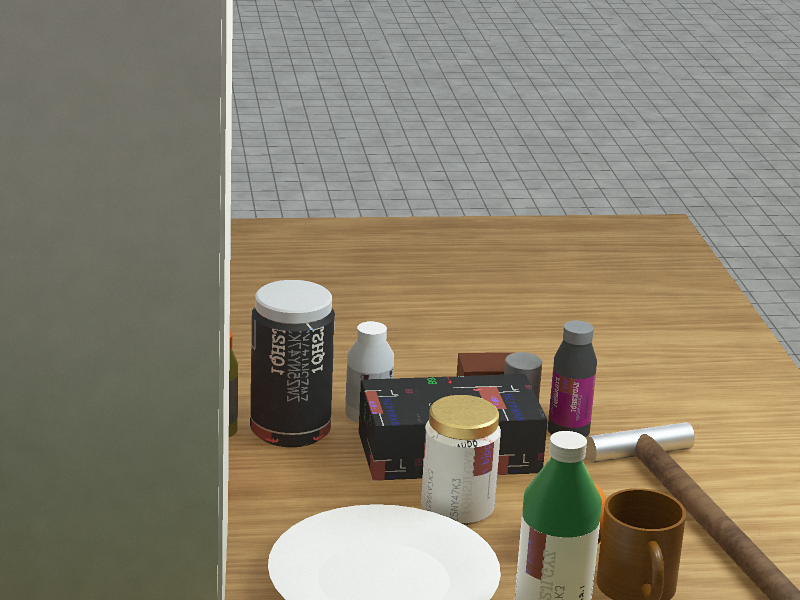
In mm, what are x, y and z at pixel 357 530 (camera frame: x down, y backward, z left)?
(212, -1688, 39)

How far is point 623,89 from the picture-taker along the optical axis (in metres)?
4.96

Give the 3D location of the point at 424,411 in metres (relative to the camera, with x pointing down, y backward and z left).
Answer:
(0.109, -1.793, -0.024)

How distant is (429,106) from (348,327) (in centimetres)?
271.3

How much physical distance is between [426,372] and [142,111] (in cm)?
78.2

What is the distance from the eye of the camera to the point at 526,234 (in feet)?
7.78

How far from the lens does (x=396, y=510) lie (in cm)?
170.9

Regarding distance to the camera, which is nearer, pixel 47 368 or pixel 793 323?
pixel 47 368

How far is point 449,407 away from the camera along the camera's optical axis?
67.22 inches

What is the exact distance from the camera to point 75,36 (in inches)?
49.42

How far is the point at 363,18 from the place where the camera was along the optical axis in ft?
17.90

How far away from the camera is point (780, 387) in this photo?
2012mm

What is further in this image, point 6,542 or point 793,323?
point 793,323

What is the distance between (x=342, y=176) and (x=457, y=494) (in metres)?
2.62

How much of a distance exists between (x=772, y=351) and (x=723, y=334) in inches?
2.50

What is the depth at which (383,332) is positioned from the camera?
1.86 metres

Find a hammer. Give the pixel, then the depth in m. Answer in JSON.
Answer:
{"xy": [692, 497], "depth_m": 1.745}

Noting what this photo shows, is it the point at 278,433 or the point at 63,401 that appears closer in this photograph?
the point at 63,401
